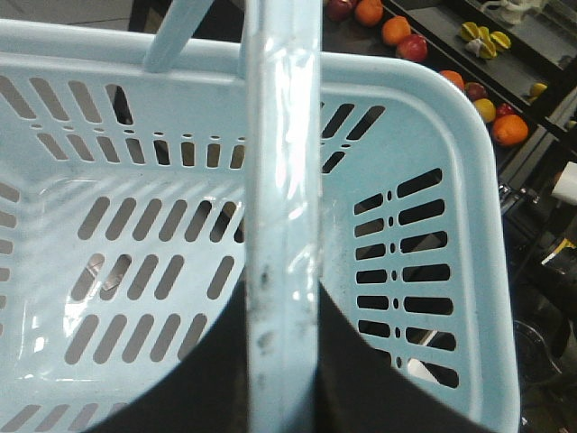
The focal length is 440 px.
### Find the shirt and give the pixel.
Not visible

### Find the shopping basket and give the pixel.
<450, 109>

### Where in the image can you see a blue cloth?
Blue cloth not found

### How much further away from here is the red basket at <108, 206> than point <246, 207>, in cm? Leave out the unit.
No red basket in this image

